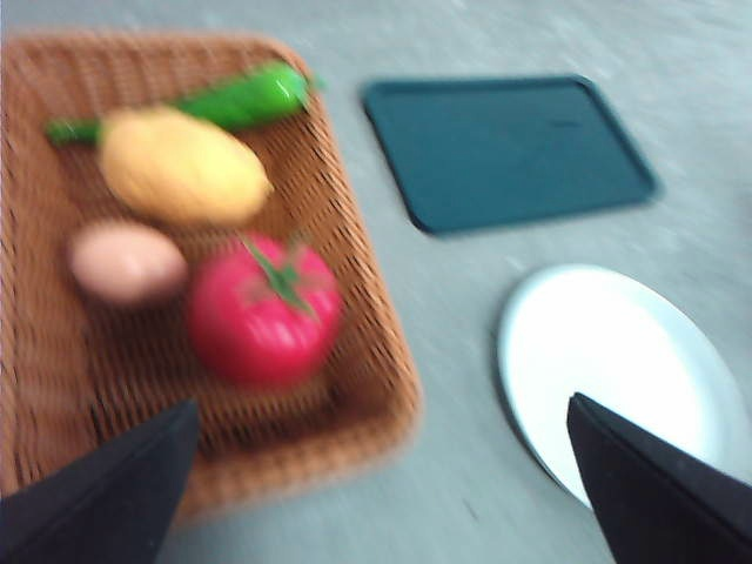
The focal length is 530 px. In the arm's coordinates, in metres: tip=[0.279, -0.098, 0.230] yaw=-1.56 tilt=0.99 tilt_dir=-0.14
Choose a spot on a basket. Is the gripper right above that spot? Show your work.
Basket: at (376, 354)
Spot straight below the gripper: (302, 554)
Error right in the picture ≈ 0.028 m
Error up in the picture ≈ 0.093 m
Picture right, in the arm's axes = (cos(yaw), sin(yaw)) = (cos(-1.56), sin(-1.56)) = (0.011, -1.000)
Picture up, in the arm's axes = (-sin(yaw), cos(yaw)) = (1.000, 0.011)
Move = error right * picture right + error up * picture up = 0.028 * (0.011, -1.000) + 0.093 * (1.000, 0.011) = (0.093, -0.027) m
New position = tip + move = (0.279, -0.098) + (0.093, -0.027) = (0.372, -0.125) m
Length of the move = sqrt(0.093^2 + (-0.027)^2) = 0.097 m
Lined up (within 0.02 m)? 0.097 >= 0.02, so no
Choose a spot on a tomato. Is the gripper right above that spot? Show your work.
Tomato: at (264, 310)
Spot straight below the gripper: (302, 554)
Error right in the picture ≈ -0.035 m
Error up in the picture ≈ 0.094 m
Picture right, in the arm's axes = (cos(yaw), sin(yaw)) = (cos(-1.56), sin(-1.56)) = (0.011, -1.000)
Picture up, in the arm's axes = (-sin(yaw), cos(yaw)) = (1.000, 0.011)
Move = error right * picture right + error up * picture up = -0.035 * (0.011, -1.000) + 0.094 * (1.000, 0.011) = (0.094, 0.036) m
New position = tip + move = (0.279, -0.098) + (0.094, 0.036) = (0.373, -0.062) m
Length of the move = sqrt(0.094^2 + 0.036^2) = 0.101 m
Lined up (within 0.02 m)? 0.101 >= 0.02, so no
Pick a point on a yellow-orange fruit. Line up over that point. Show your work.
Yellow-orange fruit: at (182, 165)
Spot straight below the gripper: (302, 554)
Error right in the picture ≈ -0.093 m
Error up in the picture ≈ 0.187 m
Picture right, in the arm's axes = (cos(yaw), sin(yaw)) = (cos(-1.56), sin(-1.56)) = (0.011, -1.000)
Picture up, in the arm's axes = (-sin(yaw), cos(yaw)) = (1.000, 0.011)
Move = error right * picture right + error up * picture up = -0.093 * (0.011, -1.000) + 0.187 * (1.000, 0.011) = (0.186, 0.095) m
New position = tip + move = (0.279, -0.098) + (0.186, 0.095) = (0.465, -0.003) m
Length of the move = sqrt(0.186^2 + 0.095^2) = 0.209 m
Lined up before moving (within 0.02 m)? 0.209 >= 0.02, so no
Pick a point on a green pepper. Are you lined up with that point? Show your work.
Green pepper: at (241, 99)
Spot straight below the gripper: (302, 554)
Error right in the picture ≈ -0.070 m
Error up in the picture ≈ 0.256 m
Picture right, in the arm's axes = (cos(yaw), sin(yaw)) = (cos(-1.56), sin(-1.56)) = (0.011, -1.000)
Picture up, in the arm's axes = (-sin(yaw), cos(yaw)) = (1.000, 0.011)
Move = error right * picture right + error up * picture up = -0.070 * (0.011, -1.000) + 0.256 * (1.000, 0.011) = (0.255, 0.073) m
New position = tip + move = (0.279, -0.098) + (0.255, 0.073) = (0.534, -0.025) m
Length of the move = sqrt(0.255^2 + 0.073^2) = 0.265 m
Lined up (within 0.02 m)? 0.265 >= 0.02, so no
